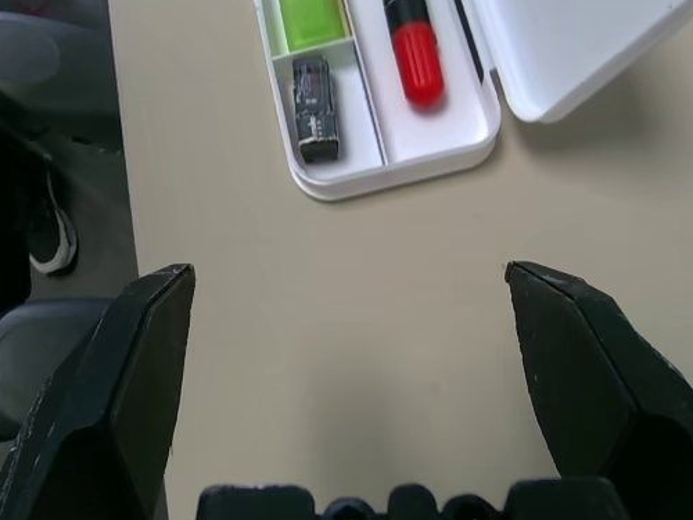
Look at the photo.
### Distance from camera: which is greater, the spot at (x=60, y=121) or the block seen at (x=312, y=100)? Reply in plain English.
The more distant is the spot at (x=60, y=121).

